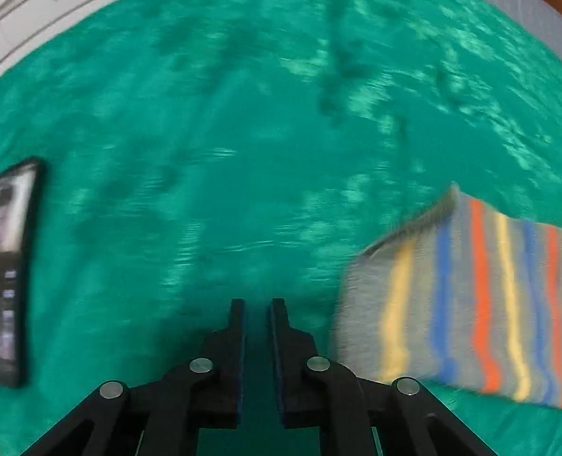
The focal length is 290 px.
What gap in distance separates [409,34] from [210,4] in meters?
0.236

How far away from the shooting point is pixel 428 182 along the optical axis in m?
0.161

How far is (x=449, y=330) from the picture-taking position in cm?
12.2

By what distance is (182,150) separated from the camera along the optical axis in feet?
0.536

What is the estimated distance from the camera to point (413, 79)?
0.209 m

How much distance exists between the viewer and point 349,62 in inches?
8.35

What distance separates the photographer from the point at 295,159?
6.41 inches

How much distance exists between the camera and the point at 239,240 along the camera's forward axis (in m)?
0.141

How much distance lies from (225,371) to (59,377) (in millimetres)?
110

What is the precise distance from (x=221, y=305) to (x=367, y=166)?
0.367ft

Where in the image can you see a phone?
(3,272)

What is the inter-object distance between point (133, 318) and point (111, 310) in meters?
0.014

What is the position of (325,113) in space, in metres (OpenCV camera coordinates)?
(0.031, -0.077, 0.181)

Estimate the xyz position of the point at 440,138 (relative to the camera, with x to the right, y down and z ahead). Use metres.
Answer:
(0.116, -0.064, 0.179)

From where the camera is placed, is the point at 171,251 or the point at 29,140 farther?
the point at 29,140

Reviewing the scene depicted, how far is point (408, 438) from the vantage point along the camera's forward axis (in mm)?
49

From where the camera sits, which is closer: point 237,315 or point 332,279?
point 237,315

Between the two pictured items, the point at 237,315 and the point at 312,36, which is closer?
the point at 237,315
